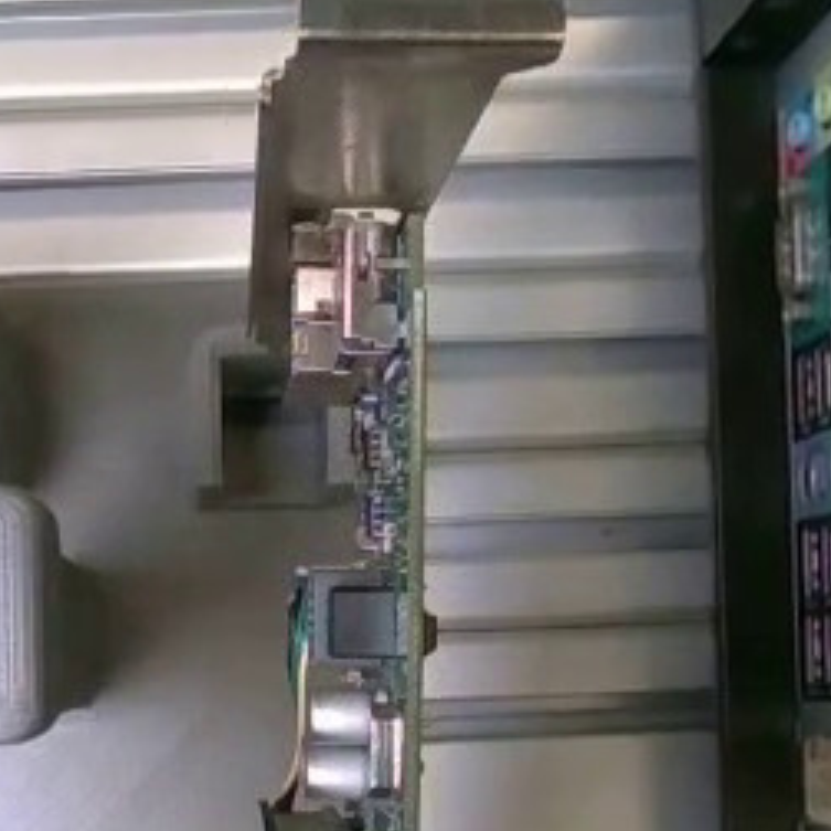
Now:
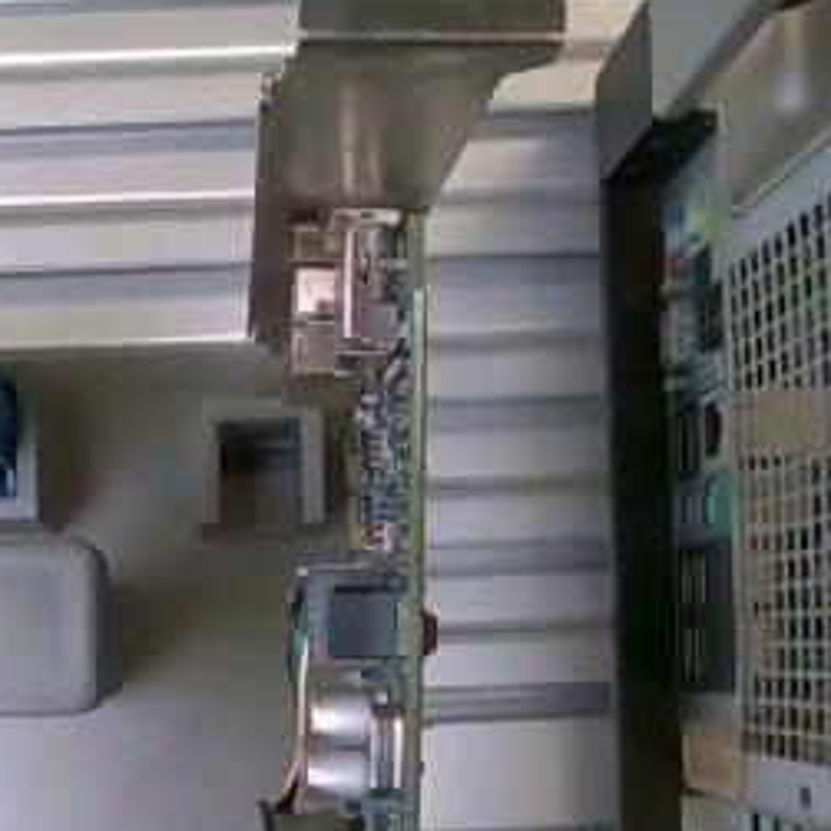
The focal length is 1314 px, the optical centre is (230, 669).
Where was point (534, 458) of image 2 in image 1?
[611, 412]
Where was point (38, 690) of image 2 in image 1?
out of view
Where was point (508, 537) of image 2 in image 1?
[576, 511]
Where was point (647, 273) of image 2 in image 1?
[757, 176]
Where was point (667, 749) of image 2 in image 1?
[783, 774]
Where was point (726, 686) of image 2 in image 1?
out of view
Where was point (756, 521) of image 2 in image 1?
out of view
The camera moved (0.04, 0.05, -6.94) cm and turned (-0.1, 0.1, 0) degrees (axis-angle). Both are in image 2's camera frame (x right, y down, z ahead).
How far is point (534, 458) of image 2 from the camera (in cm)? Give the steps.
Match in image 1: (611, 412)
Lens distortion: small
Corrected for the turn = (611, 412) rotated by (0.1, -0.1, 0) degrees = (609, 410)
Shift in x = 609 − 534 = 75 px
Pixels from centre = 609 − 230 = 379 px
Depth = (focal length × move right − pixels from centre × move ahead) ÷ shift = (1314 × 0.04 − 379 × (-6.94)) ÷ 75 = (52.56 − (-2630.26)) ÷ 75 = 2682.82 ÷ 75 = 35.8 cm
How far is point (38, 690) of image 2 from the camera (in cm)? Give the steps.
Match in image 1: out of view, so can't triangulate
Depth by eye ≈ 21.5 cm
